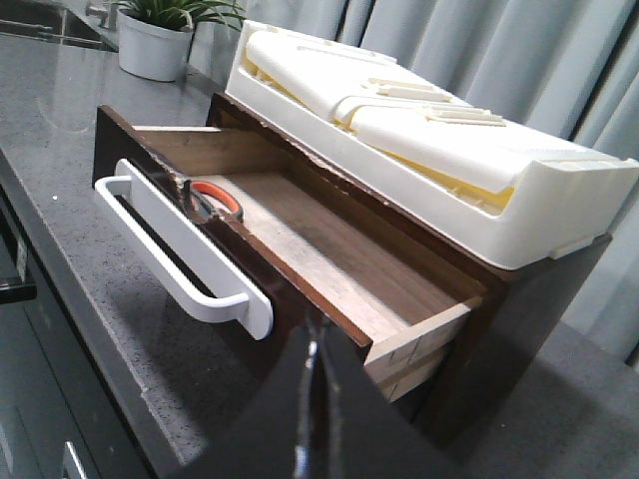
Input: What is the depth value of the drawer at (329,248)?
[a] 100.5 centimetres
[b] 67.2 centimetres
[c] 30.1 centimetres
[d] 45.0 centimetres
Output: [d]
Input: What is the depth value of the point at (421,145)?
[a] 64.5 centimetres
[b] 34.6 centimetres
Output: [b]
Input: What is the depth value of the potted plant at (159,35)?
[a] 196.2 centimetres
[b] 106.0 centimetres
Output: [b]
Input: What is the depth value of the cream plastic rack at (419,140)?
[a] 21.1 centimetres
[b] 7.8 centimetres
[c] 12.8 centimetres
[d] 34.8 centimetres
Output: [d]
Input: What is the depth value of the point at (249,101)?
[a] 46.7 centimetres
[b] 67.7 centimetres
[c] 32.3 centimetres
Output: [a]
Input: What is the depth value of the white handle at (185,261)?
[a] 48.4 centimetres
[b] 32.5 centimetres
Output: [b]
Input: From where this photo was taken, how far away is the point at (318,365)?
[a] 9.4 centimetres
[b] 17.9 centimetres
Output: [a]
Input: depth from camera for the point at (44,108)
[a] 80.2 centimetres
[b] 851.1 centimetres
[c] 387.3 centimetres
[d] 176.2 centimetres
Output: [a]
